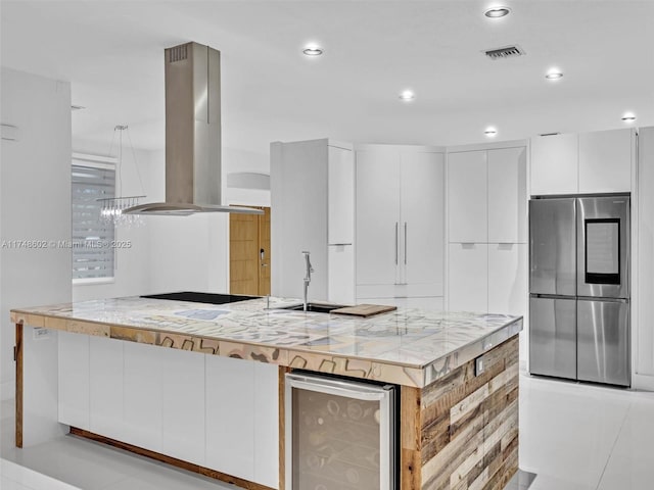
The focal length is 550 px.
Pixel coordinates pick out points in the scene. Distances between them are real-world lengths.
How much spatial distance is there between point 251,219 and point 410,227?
3.52 m

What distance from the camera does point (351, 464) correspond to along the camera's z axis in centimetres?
222

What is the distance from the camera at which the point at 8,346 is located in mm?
4074

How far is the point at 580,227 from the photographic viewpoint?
4859 millimetres

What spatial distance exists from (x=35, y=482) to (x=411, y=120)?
15.6 feet

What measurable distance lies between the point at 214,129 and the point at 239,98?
55.8 inches

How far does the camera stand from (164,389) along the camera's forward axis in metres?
3.09

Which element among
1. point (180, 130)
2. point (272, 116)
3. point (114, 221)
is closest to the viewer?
point (180, 130)

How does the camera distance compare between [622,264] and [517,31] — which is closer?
[517,31]

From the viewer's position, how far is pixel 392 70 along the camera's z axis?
4.21 m

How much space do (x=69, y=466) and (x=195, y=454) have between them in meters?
0.81

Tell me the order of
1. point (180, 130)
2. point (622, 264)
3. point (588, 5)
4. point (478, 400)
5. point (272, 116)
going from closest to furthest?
point (478, 400)
point (588, 5)
point (180, 130)
point (622, 264)
point (272, 116)

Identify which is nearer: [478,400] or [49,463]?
[478,400]

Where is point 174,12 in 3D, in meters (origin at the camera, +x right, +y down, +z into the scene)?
(-0.87, -1.32, 3.12)

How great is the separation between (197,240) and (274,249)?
2501mm

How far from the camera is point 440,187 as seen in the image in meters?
5.63

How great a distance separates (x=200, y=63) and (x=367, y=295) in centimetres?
289

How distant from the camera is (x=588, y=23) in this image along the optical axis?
3256 mm

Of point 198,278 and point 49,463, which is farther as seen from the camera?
point 198,278

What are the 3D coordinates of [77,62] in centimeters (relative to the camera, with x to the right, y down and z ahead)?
(-183, -133, 401)

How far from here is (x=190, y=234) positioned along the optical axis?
25.6ft

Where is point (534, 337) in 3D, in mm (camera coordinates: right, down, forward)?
(1940, 863, 5121)

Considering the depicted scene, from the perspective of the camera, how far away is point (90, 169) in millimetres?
7430
